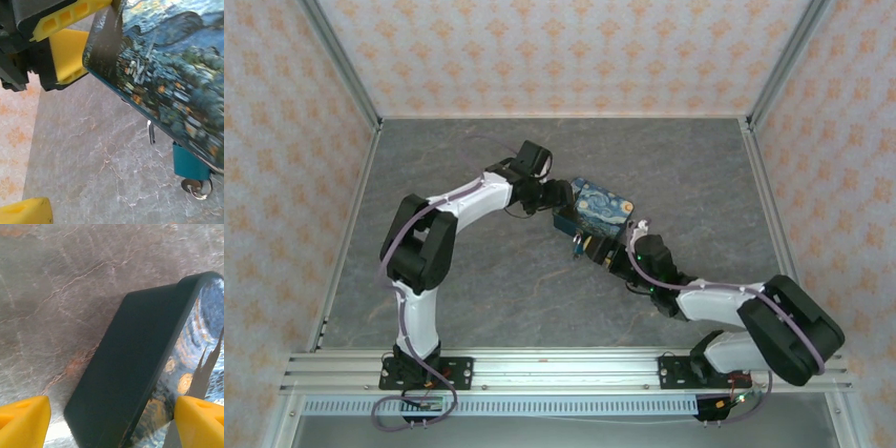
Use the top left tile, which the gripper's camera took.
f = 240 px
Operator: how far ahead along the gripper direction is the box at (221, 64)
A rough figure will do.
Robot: 1 cm in the pointing direction.
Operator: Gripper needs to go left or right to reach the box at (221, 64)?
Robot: Right, that's it.
